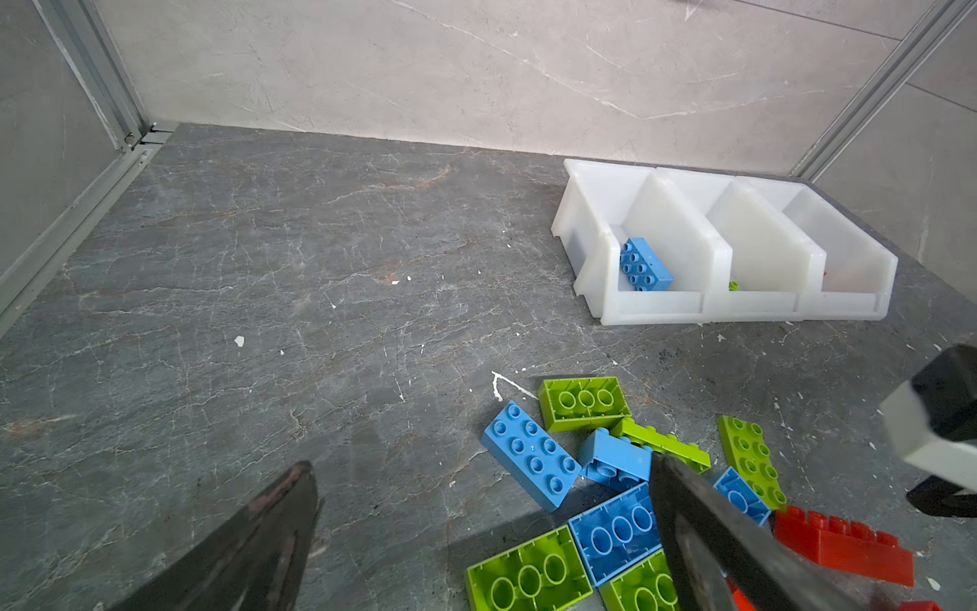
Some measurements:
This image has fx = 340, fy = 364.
If the picture were flipped upside down, would the narrow lime green lego at pixel (748, 452) be above the green brick at pixel (534, 578)?

no

If the arm on the image's right takes whichever of the two is further right, which does it take, the narrow lime green lego at pixel (748, 452) or the green brick at pixel (534, 578)?

the narrow lime green lego

For someone standing behind the camera and facing the same way, is the blue brick at pixel (541, 465) to their left or right of the narrow lime green lego at pixel (748, 452)?

left

